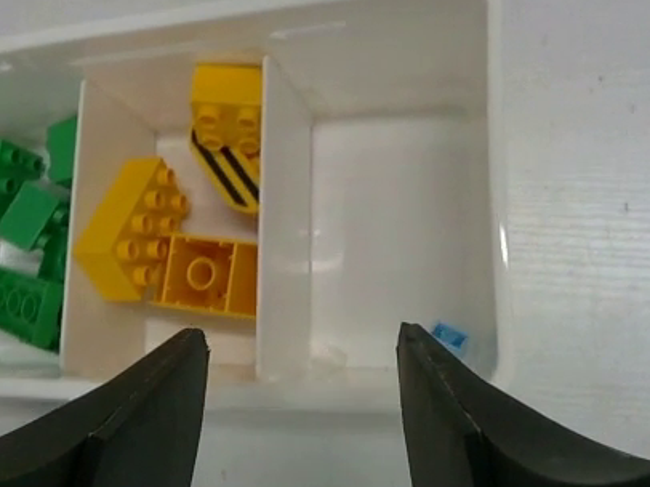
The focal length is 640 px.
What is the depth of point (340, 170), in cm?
30.0
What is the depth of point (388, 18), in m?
0.224
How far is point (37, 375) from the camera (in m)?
0.260
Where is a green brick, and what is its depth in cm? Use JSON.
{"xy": [20, 303], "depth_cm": 31.5}
